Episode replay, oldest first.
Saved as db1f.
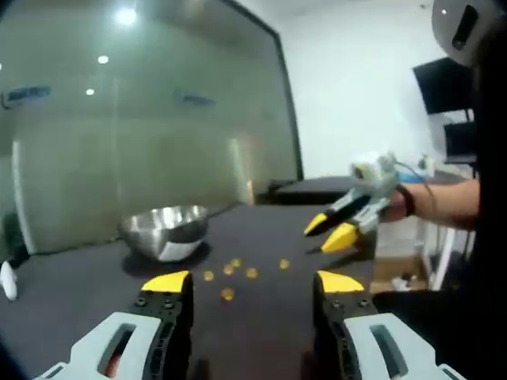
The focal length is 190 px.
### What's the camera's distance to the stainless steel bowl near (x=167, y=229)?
About 29.3 centimeters.

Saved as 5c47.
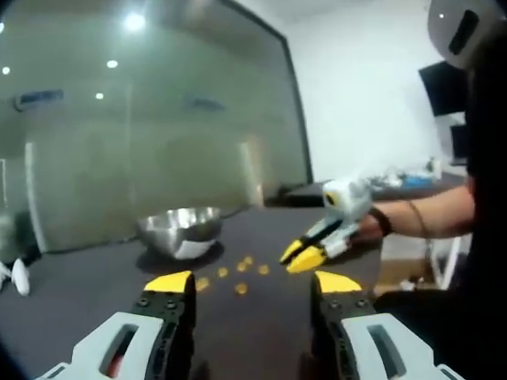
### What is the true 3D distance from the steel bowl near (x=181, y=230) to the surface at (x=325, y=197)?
About 26.2 centimeters.

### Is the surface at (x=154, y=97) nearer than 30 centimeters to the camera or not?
No.

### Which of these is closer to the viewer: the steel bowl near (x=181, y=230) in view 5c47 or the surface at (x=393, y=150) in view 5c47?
The steel bowl near (x=181, y=230) in view 5c47.

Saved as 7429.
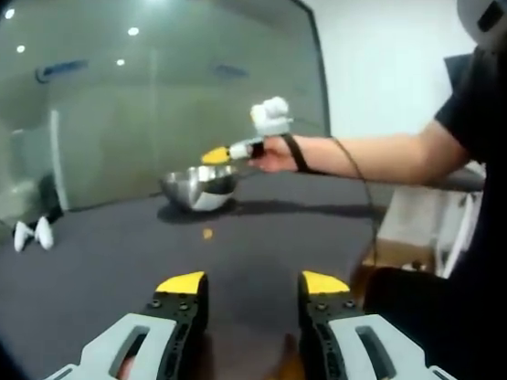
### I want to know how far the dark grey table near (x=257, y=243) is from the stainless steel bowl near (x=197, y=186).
About 16.6 centimeters.

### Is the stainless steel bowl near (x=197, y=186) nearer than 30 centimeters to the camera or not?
No.

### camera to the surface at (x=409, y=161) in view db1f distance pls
About 110.9 centimeters.

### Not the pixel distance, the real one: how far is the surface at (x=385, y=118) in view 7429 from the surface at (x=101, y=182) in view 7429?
About 183.1 centimeters.

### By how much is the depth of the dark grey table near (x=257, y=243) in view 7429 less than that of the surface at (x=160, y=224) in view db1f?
13.0 centimeters.

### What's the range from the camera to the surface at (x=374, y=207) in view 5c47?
About 30.7 centimeters.

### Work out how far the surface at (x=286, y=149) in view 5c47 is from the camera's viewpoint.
About 143.1 centimeters.

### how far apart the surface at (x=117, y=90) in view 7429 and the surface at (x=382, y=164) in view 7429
About 86.1 centimeters.

